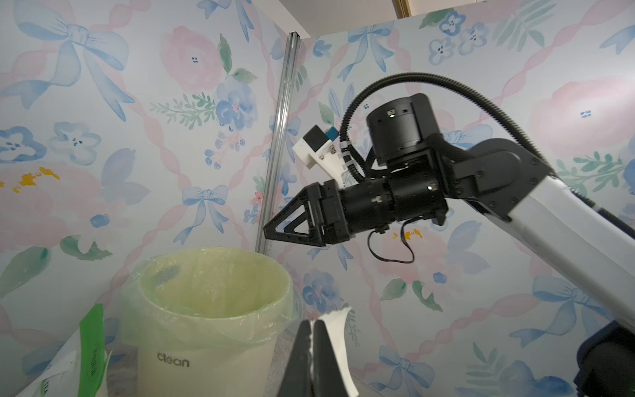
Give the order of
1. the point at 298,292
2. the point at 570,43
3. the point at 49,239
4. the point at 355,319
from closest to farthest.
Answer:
the point at 49,239
the point at 570,43
the point at 355,319
the point at 298,292

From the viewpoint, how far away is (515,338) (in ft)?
1.638

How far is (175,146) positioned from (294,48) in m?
0.518

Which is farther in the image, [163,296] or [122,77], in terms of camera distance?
[122,77]

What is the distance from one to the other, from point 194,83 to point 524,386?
3.360ft

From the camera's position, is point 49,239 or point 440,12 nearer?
point 49,239

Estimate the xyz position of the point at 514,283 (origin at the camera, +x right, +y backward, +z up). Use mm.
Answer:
(434, -500, -177)

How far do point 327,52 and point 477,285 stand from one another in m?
0.761

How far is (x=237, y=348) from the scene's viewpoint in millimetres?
300

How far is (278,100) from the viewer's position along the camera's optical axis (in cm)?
82.1

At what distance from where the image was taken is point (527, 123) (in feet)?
1.598

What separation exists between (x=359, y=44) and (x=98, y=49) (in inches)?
24.68

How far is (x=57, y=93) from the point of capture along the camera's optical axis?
389 millimetres

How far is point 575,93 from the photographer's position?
17.79 inches

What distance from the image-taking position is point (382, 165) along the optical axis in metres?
0.270

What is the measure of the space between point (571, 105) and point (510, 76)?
121mm

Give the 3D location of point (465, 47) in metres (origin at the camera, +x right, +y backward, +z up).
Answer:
(0.349, -0.543, 0.335)

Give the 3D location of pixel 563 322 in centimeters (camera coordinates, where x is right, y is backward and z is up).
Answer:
(50.1, -46.2, -23.6)

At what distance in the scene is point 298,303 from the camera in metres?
0.813

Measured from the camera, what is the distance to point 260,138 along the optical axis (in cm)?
79.1

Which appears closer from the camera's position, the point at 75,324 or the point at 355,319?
the point at 75,324

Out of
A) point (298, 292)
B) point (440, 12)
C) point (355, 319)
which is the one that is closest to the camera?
point (440, 12)

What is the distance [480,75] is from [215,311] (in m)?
0.792
